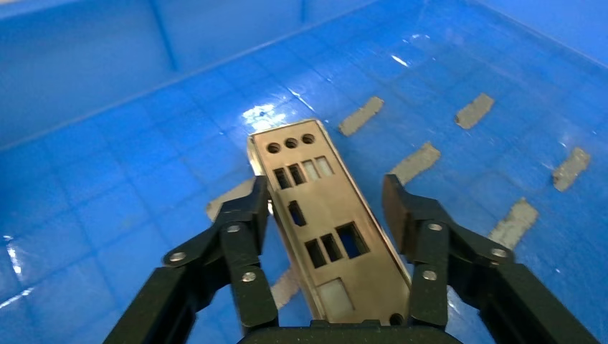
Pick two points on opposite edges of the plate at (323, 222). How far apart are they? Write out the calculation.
Real size ≈ 4.6 cm
Edges: (285, 245), (369, 207)
Size in the image = √((369 − 285)² + (245 − 207)²) = 92 px
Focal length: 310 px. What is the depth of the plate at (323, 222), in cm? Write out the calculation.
Distance = focal length × real size ÷ size in the image = 310 × 4.6 ÷ 92 = 15.5 cm
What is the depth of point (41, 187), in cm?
16.7
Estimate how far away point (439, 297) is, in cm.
8.3
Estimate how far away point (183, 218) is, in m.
0.161
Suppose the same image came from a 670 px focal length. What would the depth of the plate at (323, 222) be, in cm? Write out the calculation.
Distance = focal length × real size ÷ size in the image = 670 × 4.6 ÷ 92 = 33.5 cm
